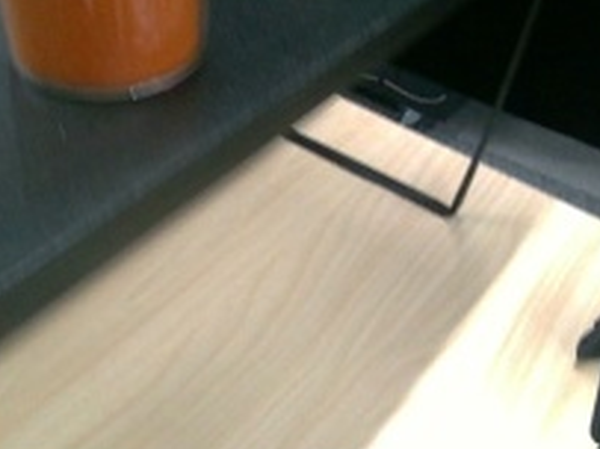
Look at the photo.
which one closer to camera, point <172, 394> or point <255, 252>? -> Point <172, 394> sits closer.
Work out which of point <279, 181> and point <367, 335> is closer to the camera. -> Closer: point <367, 335>
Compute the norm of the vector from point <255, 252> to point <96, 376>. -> Roughly 12.8 centimetres.
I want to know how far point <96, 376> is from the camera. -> The camera is 32.1 centimetres from point <96, 376>.
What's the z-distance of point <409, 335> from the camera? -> 36.8 centimetres from the camera.
